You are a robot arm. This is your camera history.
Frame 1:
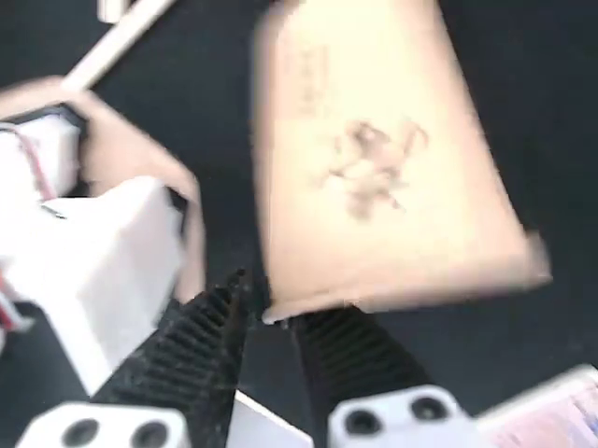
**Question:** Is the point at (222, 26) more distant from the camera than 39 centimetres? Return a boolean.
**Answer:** false

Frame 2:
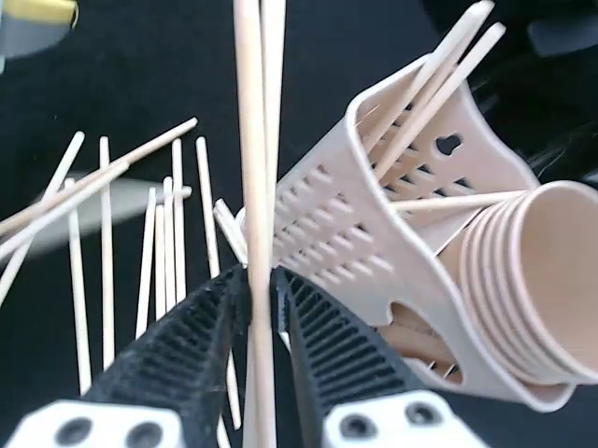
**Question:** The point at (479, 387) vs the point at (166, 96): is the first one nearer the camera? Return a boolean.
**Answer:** true

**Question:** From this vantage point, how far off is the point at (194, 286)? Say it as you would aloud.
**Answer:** twenty-eight centimetres

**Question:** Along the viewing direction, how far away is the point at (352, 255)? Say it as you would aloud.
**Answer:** twenty-two centimetres

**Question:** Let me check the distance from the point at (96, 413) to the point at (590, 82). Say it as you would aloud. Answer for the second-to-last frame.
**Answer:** twenty centimetres

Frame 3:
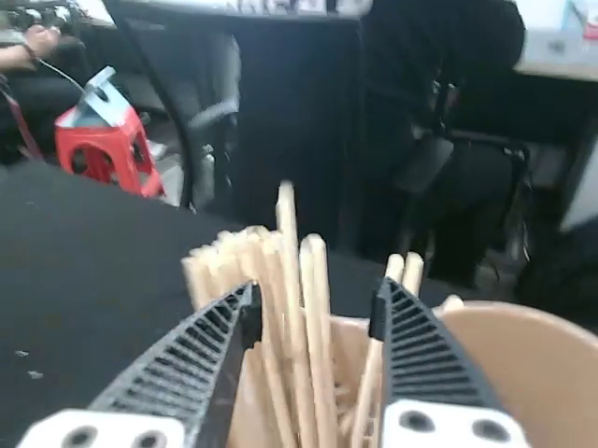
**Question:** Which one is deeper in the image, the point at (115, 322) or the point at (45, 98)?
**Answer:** the point at (45, 98)

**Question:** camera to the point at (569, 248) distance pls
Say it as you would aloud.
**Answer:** one hundred eleven centimetres

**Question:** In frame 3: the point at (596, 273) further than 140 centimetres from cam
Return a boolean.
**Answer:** false

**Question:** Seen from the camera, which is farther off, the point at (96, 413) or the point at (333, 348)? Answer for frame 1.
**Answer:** the point at (333, 348)

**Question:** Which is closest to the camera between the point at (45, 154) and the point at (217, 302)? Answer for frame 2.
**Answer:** the point at (217, 302)

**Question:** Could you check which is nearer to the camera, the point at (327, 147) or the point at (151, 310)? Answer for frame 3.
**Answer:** the point at (151, 310)

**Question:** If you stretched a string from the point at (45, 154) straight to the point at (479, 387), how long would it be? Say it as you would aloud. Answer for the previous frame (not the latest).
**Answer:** twenty-eight centimetres

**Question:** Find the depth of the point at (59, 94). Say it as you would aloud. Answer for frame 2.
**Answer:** twenty-eight centimetres

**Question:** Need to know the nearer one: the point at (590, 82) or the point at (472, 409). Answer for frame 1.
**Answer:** the point at (590, 82)

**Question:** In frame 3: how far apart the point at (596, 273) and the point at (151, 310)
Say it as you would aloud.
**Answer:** one hundred eleven centimetres

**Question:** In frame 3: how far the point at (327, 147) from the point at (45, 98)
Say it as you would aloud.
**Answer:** one hundred fifteen centimetres

